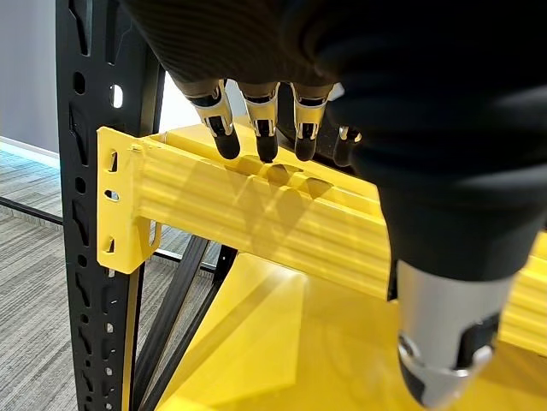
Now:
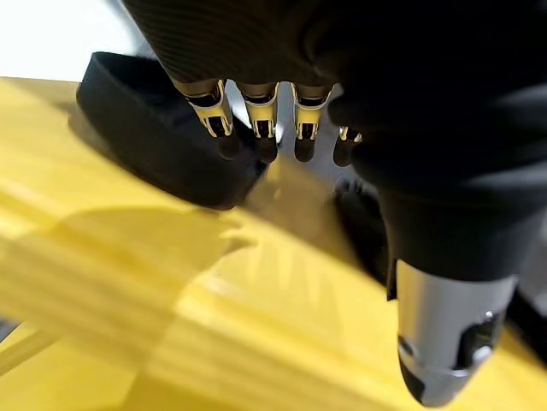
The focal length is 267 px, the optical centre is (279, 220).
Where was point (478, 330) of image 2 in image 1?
on the gripper
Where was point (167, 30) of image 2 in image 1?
on the gripper
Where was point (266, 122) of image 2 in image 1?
on the gripper
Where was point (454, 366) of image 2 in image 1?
on the gripper
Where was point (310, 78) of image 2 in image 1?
on the gripper
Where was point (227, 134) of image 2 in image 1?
on the gripper
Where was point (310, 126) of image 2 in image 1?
on the gripper
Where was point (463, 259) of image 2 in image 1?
on the gripper
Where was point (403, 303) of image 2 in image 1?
on the gripper
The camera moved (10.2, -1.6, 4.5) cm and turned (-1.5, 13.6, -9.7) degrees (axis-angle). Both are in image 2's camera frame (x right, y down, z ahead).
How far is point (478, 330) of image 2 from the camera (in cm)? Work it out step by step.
Match in image 1: it moves with the camera, so can't triangulate
Depth ≈ 6.4 cm
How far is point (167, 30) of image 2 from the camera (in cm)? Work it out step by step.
Match in image 1: it moves with the camera, so can't triangulate
Depth ≈ 7.1 cm
